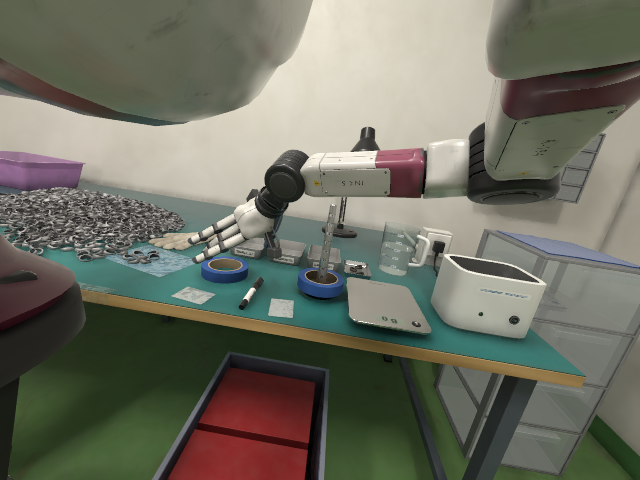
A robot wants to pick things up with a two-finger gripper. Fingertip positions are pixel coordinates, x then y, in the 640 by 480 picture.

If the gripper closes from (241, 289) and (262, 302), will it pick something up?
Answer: Yes

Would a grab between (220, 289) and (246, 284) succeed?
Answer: No

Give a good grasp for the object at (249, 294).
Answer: [[241, 292], [262, 296]]

